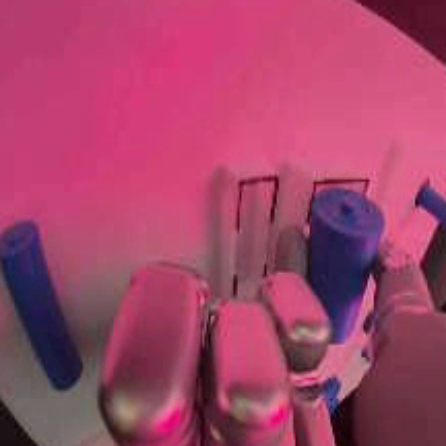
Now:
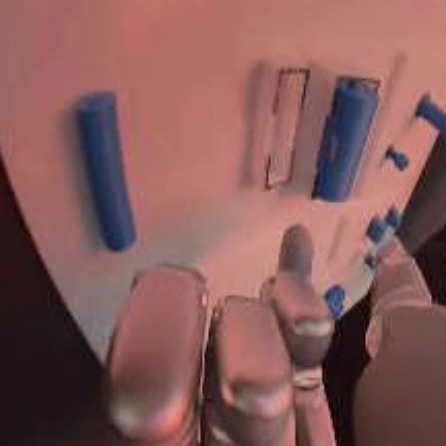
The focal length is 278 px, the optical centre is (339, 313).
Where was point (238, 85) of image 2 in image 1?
[193, 201]
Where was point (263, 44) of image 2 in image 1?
[221, 150]
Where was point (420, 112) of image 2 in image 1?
[418, 202]
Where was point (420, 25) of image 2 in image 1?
[416, 109]
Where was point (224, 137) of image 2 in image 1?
[181, 258]
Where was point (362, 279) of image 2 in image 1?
[359, 372]
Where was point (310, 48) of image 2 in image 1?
[282, 148]
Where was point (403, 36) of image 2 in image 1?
[397, 123]
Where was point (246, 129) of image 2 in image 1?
[208, 247]
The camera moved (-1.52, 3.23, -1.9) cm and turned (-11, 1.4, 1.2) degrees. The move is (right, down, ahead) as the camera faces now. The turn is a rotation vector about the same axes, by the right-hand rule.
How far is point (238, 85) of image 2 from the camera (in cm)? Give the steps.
In image 1: (193, 201)
Lens distortion: too large to triangulate
Depth by eye ≈ 11.0 cm
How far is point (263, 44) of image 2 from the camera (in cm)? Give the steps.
In image 1: (221, 150)
Lens distortion: too large to triangulate
Depth by eye ≈ 10.4 cm
